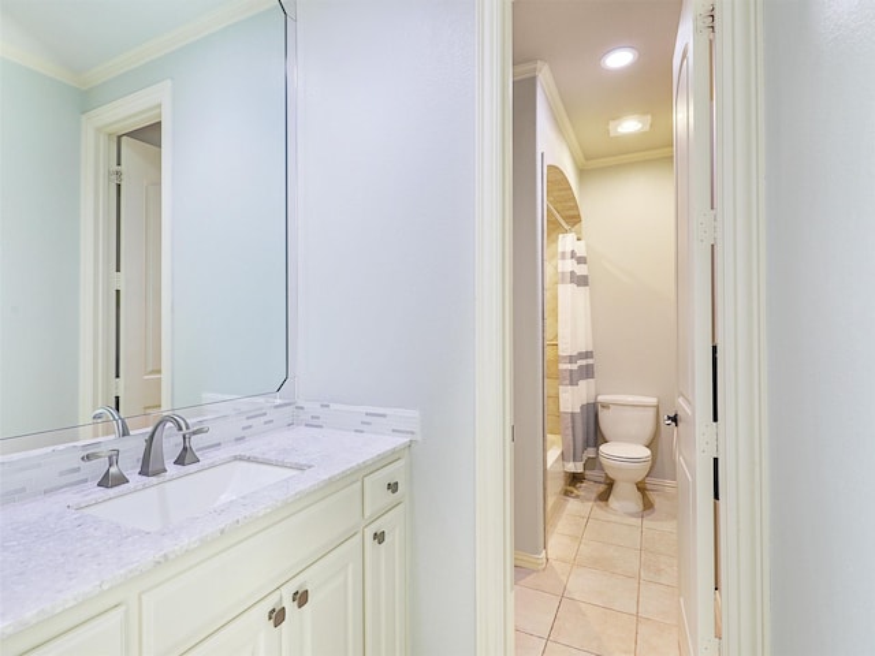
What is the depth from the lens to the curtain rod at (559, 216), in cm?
370.3
